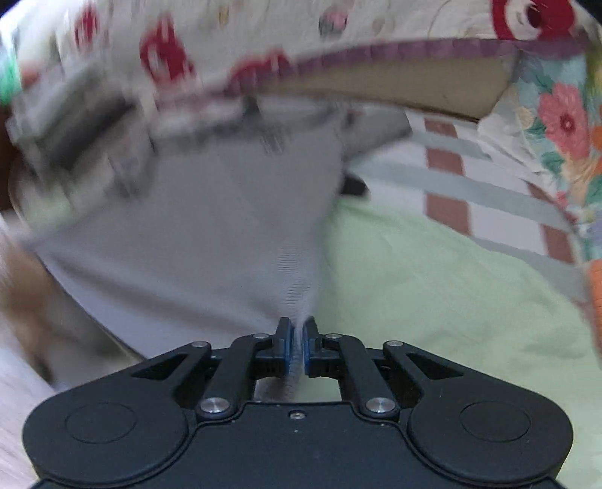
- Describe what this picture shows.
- A black two-fingered gripper is in front of a grey piece of fabric, with a pale green cloth, a checked surface and colourful patterned fabrics around it.
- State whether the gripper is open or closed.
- Closed, or nearly so.
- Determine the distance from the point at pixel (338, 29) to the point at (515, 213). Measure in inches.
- As the crow flies, the point at pixel (338, 29) to the point at (515, 213) is 20.2 inches.
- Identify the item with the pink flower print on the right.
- It is a piece of colourful floral fabric.
